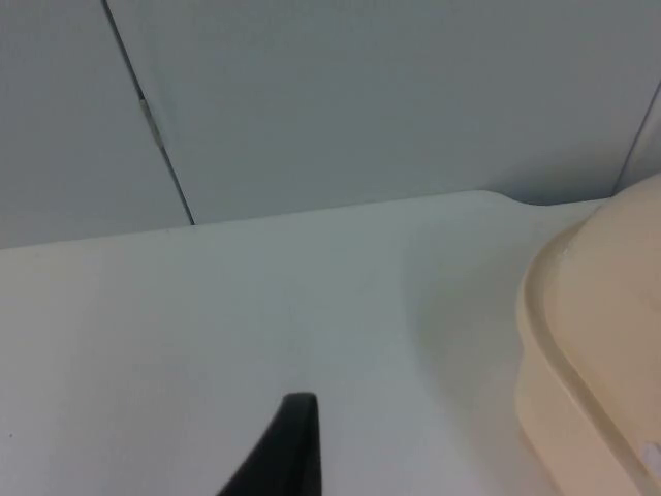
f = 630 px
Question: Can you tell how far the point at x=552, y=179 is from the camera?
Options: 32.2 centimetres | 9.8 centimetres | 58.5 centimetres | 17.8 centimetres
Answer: 58.5 centimetres

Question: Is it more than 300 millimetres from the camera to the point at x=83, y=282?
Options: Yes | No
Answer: Yes

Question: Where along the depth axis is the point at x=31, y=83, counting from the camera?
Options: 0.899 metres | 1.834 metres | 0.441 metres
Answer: 0.441 metres

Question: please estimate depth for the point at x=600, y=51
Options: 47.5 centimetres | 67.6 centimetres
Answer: 47.5 centimetres

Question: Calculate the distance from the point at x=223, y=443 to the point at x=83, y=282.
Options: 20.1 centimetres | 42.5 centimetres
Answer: 20.1 centimetres

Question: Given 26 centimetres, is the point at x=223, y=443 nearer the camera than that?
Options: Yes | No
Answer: No

